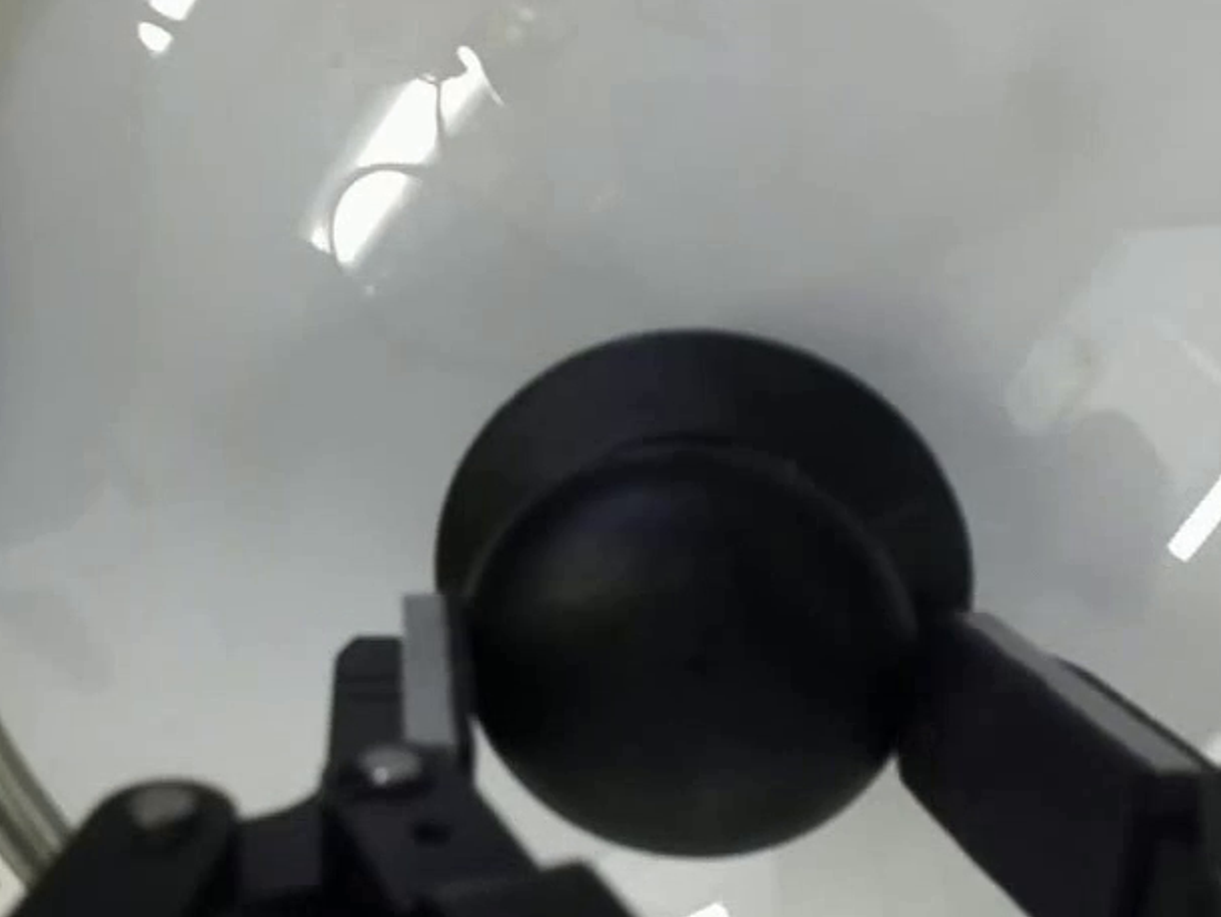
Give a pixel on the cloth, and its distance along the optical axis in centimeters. This photo doesn't show any cloth.
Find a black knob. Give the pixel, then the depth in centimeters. (x=697, y=679), 15.8 centimetres
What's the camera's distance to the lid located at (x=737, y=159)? 18.6 centimetres
